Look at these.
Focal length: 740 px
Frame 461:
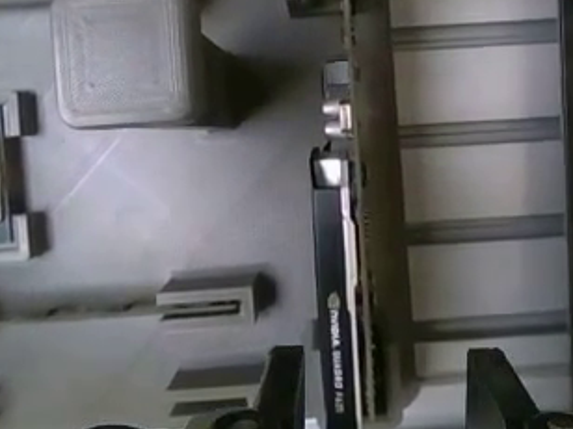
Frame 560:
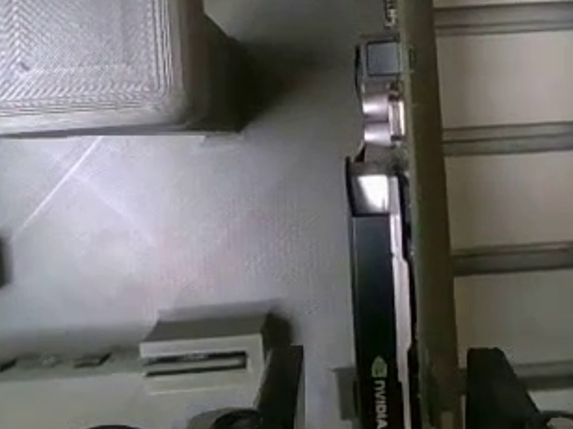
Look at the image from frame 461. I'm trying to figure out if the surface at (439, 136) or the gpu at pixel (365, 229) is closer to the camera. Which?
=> the gpu at pixel (365, 229)
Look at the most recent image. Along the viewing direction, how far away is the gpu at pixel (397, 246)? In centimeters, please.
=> roughly 15.8 centimetres
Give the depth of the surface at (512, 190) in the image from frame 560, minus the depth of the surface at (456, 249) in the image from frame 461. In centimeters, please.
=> -6.0 centimetres
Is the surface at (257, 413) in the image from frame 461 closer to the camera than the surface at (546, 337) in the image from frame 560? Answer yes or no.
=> yes
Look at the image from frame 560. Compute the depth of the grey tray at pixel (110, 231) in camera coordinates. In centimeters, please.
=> roughly 23.6 centimetres
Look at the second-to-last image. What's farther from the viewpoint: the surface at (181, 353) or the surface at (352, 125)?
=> the surface at (181, 353)
